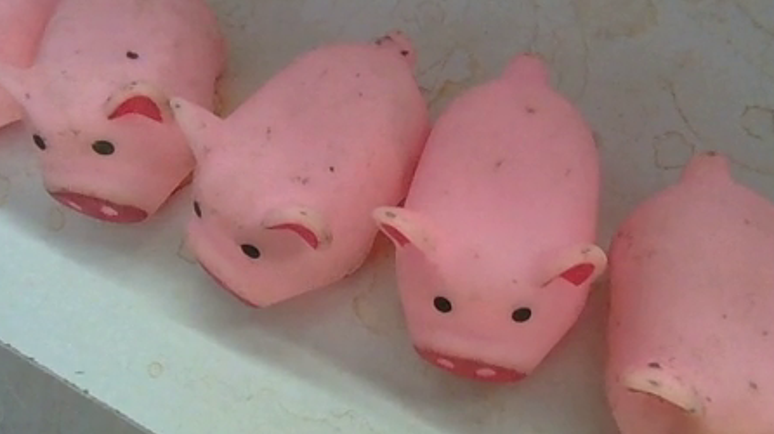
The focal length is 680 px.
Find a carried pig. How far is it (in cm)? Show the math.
Pixel: (132, 40)
Opposite edges: (39, 152), (216, 21)
Apparent size = sqrt((216 - 39)^2 + (152 - 21)^2) = 220 px
True size: about 3.8 cm
Depth = focal length * true size / apparent size = 680 * 3.8 / 220 = 11.7 cm
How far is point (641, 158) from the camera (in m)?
0.127
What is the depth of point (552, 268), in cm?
9.2
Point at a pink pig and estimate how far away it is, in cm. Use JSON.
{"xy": [498, 257], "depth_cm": 9.5}
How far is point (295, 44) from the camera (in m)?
0.142
